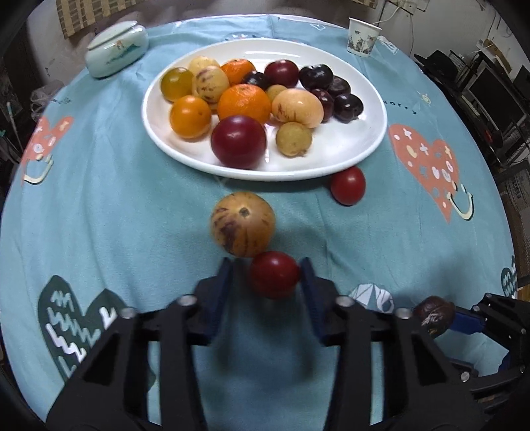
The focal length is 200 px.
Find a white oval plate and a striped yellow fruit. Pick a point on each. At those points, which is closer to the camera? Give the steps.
White oval plate: pixel (374, 132), depth ≈ 15.7 cm
Striped yellow fruit: pixel (242, 224), depth ≈ 11.4 cm
Comparison: 11.4 < 15.7
Closer: striped yellow fruit
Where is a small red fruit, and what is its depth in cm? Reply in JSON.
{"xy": [274, 274], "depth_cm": 11.0}
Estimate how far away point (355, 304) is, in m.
0.07
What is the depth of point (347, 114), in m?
0.17
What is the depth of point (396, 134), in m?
0.20
